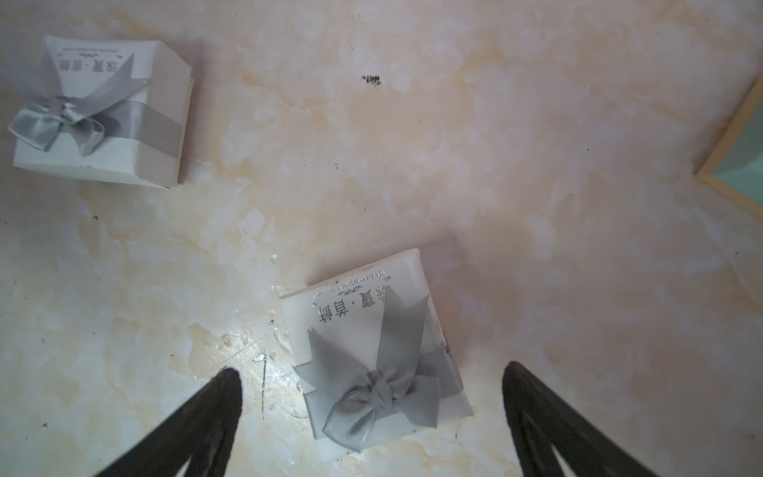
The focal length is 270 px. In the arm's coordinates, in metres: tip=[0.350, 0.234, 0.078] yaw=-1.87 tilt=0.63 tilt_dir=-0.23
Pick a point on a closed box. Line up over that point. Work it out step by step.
Closed box: at (359, 326)
Spot straight below the gripper: (376, 355)
Offset right in the picture: about -0.008 m
Offset up in the picture: about 0.012 m
Picture right, in the arm's axes = (cos(yaw), sin(yaw)) = (cos(-1.87), sin(-1.87)) = (-0.295, -0.956)
Picture up, in the arm's axes = (-sin(yaw), cos(yaw)) = (0.956, -0.295)
Move = offset right * picture right + offset up * picture up = -0.008 * (-0.295, -0.956) + 0.012 * (0.956, -0.295) = (0.014, 0.004) m
Goal = tip + move = (0.350, 0.234) + (0.014, 0.004) = (0.364, 0.238) m
Length of the move = sqrt(0.014^2 + 0.004^2) = 0.015 m
Lined up to begin with (within 0.02 m)? 0.015 < 0.02, so yes
